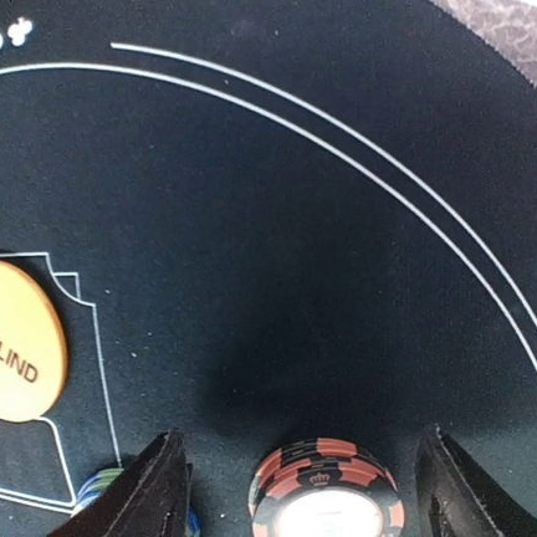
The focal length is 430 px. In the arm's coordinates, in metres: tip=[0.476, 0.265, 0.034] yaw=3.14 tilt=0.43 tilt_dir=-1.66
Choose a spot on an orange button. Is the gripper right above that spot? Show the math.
Orange button: pixel (3, 337)
Where the gripper would land: (302, 442)
Error right in the picture ≈ -0.086 m
Error up in the picture ≈ 0.024 m
Picture right, in the arm's axes = (cos(yaw), sin(yaw)) = (cos(3.14), sin(3.14)) = (-1.000, 0.002)
Picture up, in the arm's axes = (-sin(yaw), cos(yaw)) = (-0.002, -1.000)
Move = error right × picture right + error up × picture up = -0.086 × (-1.000, 0.002) + 0.024 × (-0.002, -1.000) = (0.086, -0.024) m
New position = tip + move = (0.476, 0.265) + (0.086, -0.024) = (0.562, 0.241) m
Length of the move = √(0.086² + (-0.024)²) = 0.089 m
Lined up (within 0.02 m)? 0.089 ≥ 0.02, so no
